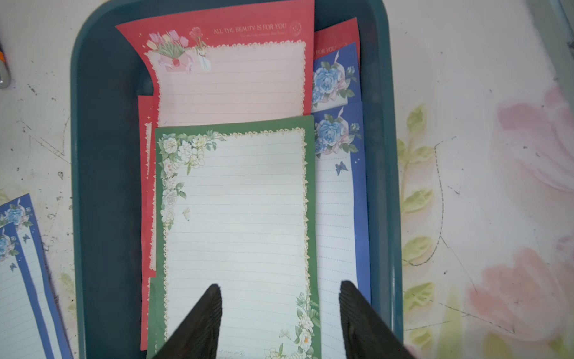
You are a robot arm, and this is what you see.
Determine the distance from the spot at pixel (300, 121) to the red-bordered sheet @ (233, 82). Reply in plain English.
Measured in 3D, the distance from the spot at pixel (300, 121) to the red-bordered sheet @ (233, 82) is 7.7 cm.
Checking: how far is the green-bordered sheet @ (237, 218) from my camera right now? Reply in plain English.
The distance between the lens and the green-bordered sheet @ (237, 218) is 21.4 cm.
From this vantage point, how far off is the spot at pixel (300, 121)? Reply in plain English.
The distance from the camera to the spot at pixel (300, 121) comes out to 19.7 cm.
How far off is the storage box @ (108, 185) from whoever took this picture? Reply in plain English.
As far as I can tell, the storage box @ (108, 185) is 19.1 cm from the camera.
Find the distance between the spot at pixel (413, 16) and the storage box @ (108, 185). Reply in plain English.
The estimated distance from the storage box @ (108, 185) to the spot at pixel (413, 16) is 32.1 cm.
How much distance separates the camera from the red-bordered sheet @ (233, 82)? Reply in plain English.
The z-distance from the camera to the red-bordered sheet @ (233, 82) is 20.6 cm.
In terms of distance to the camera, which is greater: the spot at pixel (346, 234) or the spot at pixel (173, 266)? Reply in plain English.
Comparing the spot at pixel (173, 266) and the spot at pixel (346, 234), the more distant object is the spot at pixel (173, 266).
